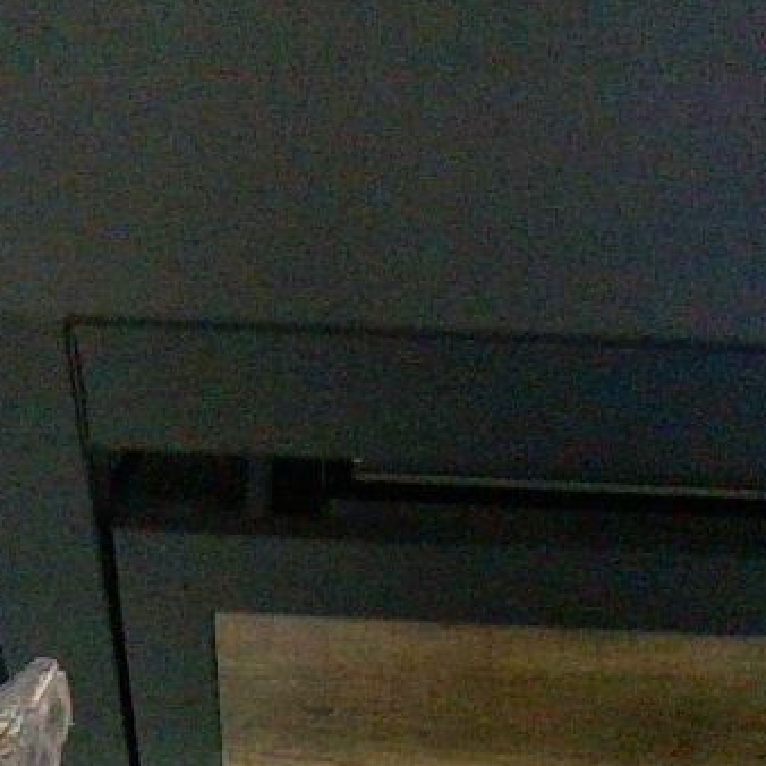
how much do i slide the jaws over and up or down so they're lined up on the dark shelf board located at (526, 137) -> Lining up the fingers on the dark shelf board located at (526, 137) means moving them 0.023 m right and 0.047 m up.
depth of the dark shelf board located at (526, 137) -> From the viewpoint of this photo, the dark shelf board located at (526, 137) is 0.157 m away.
